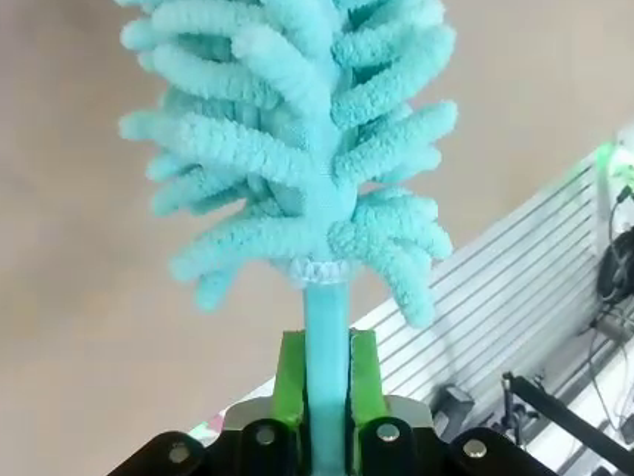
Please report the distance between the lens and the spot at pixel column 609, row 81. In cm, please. 45.4 centimetres
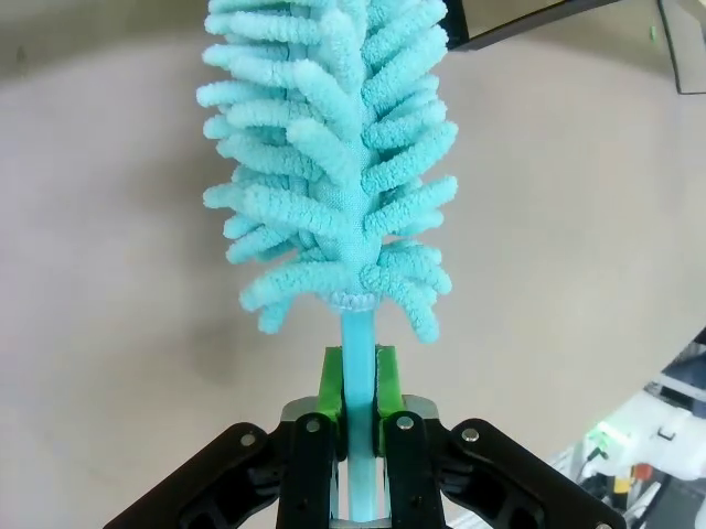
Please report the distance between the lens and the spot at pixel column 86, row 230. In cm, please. 17.4 centimetres
